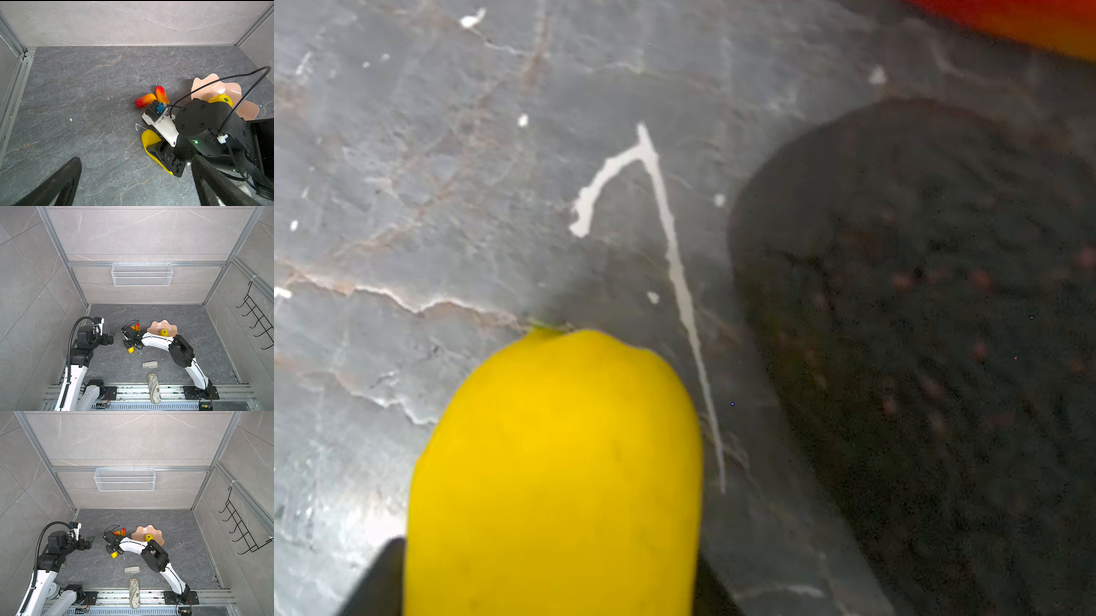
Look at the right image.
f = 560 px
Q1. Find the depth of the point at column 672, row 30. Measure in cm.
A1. Its depth is about 11.3 centimetres.

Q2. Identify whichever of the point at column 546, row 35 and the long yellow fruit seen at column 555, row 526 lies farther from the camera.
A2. The point at column 546, row 35 is more distant.

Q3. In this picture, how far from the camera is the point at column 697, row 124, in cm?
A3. It's 11.4 centimetres away.

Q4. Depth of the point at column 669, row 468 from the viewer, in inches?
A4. The camera is 3.3 inches from the point at column 669, row 468.

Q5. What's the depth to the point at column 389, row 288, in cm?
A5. 11.1 centimetres.

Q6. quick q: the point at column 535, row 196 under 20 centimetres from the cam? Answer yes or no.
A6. yes

